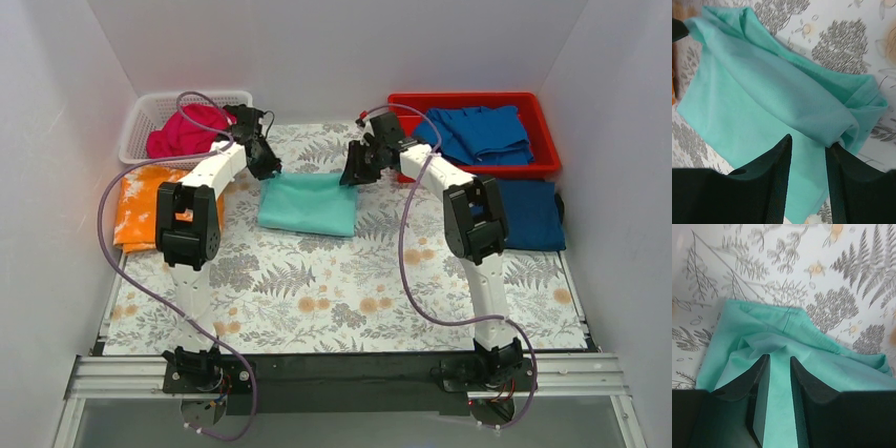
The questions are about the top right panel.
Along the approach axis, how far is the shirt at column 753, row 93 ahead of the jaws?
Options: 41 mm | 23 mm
41 mm
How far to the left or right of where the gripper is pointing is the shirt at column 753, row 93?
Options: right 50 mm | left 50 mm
left 50 mm
